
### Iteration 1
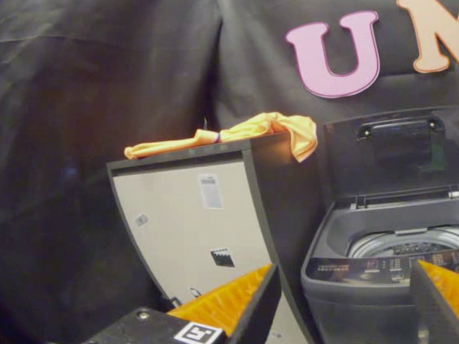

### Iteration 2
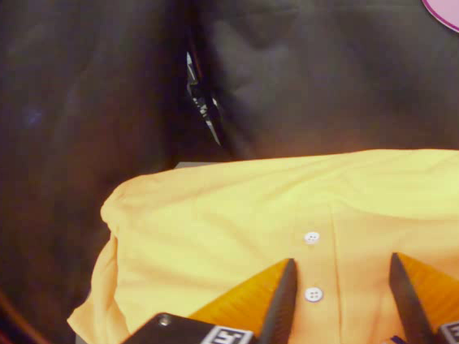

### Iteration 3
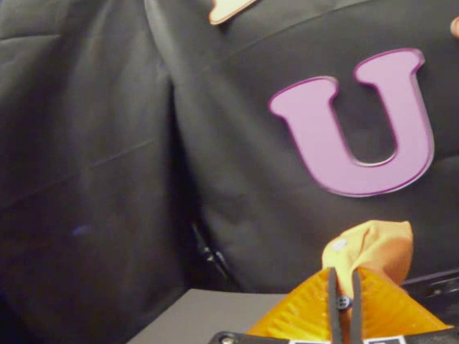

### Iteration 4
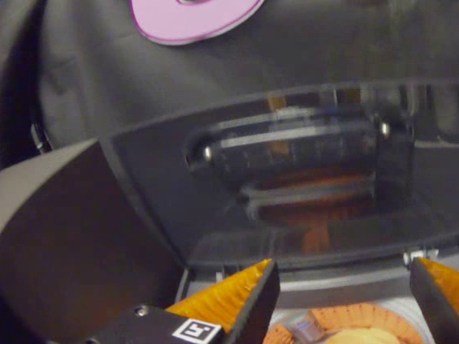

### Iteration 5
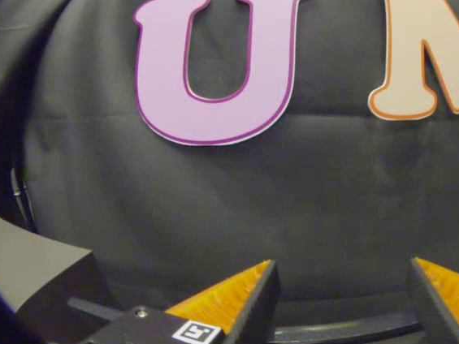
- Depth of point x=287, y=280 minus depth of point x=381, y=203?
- 6.3 centimeters
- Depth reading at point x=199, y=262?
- 43.5 centimeters
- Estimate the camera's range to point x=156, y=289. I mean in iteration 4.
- 29.4 centimeters
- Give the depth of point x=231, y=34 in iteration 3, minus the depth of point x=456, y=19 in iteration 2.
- 32.2 centimeters
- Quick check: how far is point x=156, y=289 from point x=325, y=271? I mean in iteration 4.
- 21.0 centimeters
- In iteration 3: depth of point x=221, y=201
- 64.9 centimeters
